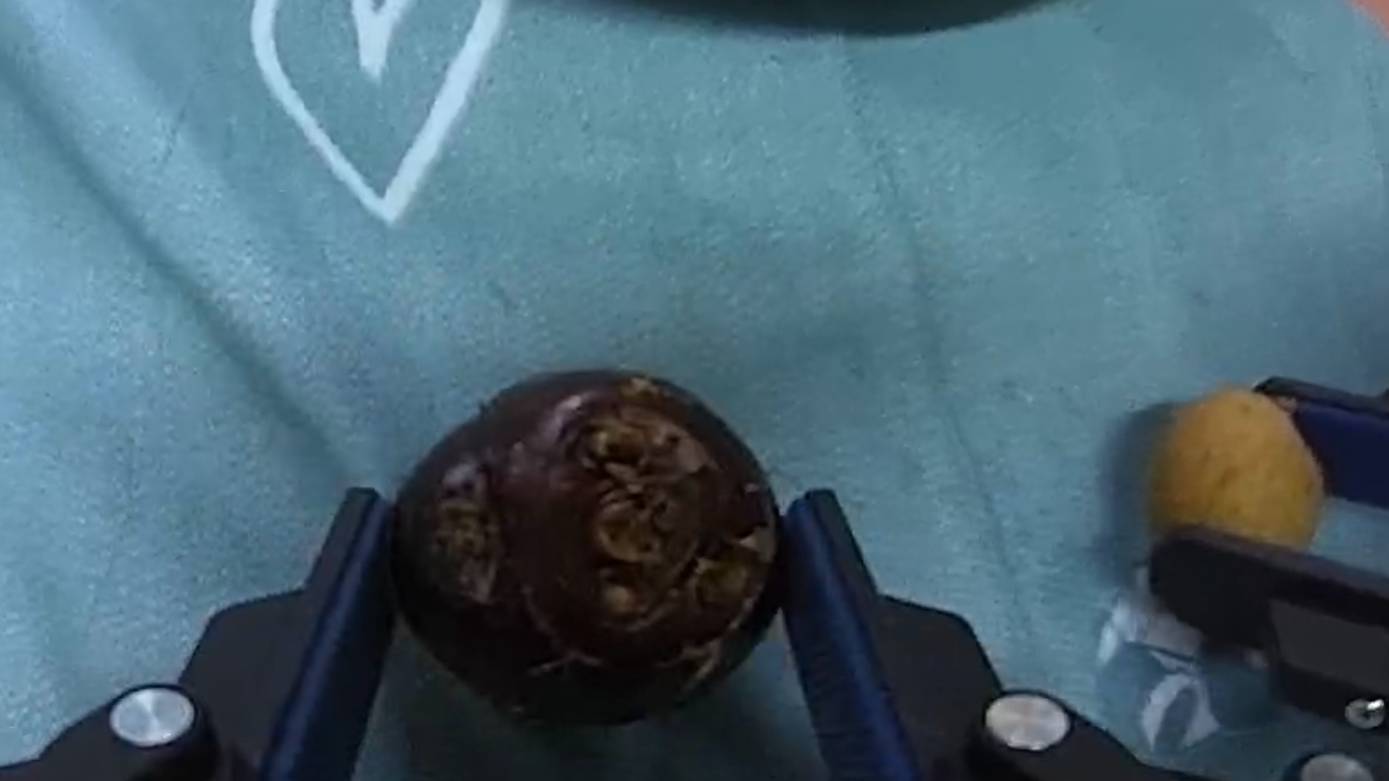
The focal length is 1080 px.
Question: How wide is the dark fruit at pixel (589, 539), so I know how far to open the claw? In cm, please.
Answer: 4.2 cm

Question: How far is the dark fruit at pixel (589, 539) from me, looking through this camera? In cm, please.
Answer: 10.8 cm

